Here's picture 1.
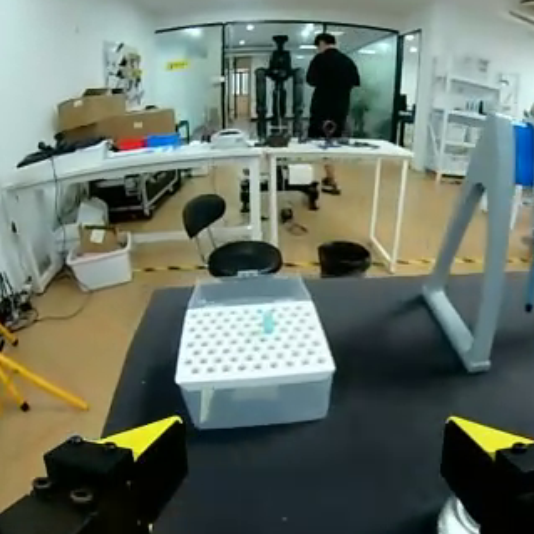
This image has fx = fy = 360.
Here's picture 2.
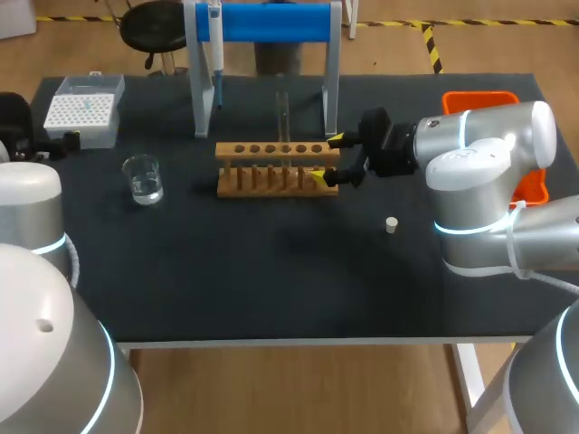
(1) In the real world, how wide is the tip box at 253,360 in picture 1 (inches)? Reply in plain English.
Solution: Around 5.1 inches across.
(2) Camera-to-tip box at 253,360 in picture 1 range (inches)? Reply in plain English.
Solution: Depth: 11.2 inches.
